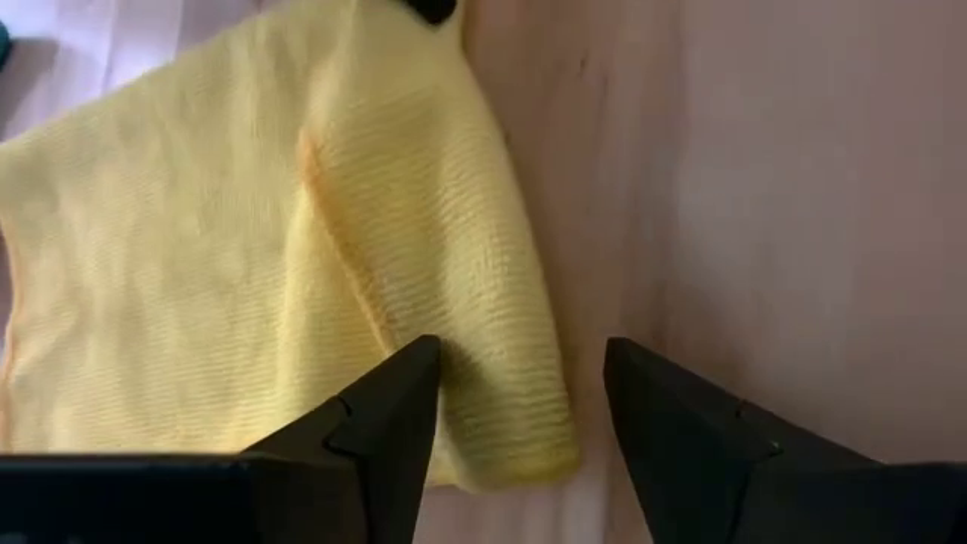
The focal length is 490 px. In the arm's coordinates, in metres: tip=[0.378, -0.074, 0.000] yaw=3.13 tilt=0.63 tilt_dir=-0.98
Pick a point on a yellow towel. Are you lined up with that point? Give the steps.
Yellow towel: pixel (263, 218)
Where the gripper would land, going straight down: (532, 362)
Offset right in the picture ~ -0.083 m
Offset up in the picture ~ 0.042 m
Picture right, in the arm's axes = (cos(yaw), sin(yaw)) = (cos(3.13), sin(3.13)) = (-1.000, 0.012)
Picture up, in the arm's axes = (-sin(yaw), cos(yaw)) = (-0.012, -1.000)
Move = offset right * picture right + offset up * picture up = -0.083 * (-1.000, 0.012) + 0.042 * (-0.012, -1.000) = (0.082, -0.043) m
Target = tip + move = (0.378, -0.074) + (0.082, -0.043) = (0.460, -0.117) m
Distance to move = sqrt(0.082**2 + (-0.043)**2) = 0.093 m
Lined up (within 0.02 m)? 0.093 >= 0.02, so no
